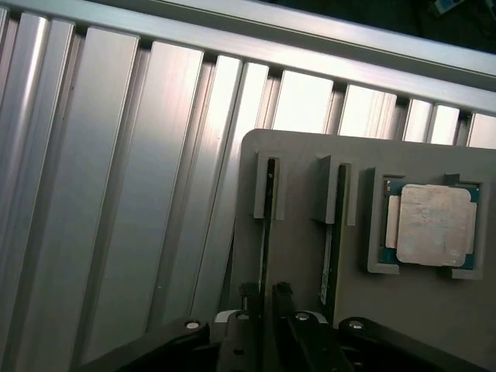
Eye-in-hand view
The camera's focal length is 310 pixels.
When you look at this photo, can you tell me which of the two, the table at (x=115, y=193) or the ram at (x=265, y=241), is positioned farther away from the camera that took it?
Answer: The table
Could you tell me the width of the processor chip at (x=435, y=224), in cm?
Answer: 4.2 cm
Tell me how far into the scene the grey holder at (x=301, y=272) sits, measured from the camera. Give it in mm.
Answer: 174 mm
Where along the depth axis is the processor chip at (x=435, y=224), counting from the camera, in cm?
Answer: 16.2 cm
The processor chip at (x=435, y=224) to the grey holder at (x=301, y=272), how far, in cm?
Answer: 7.6 cm
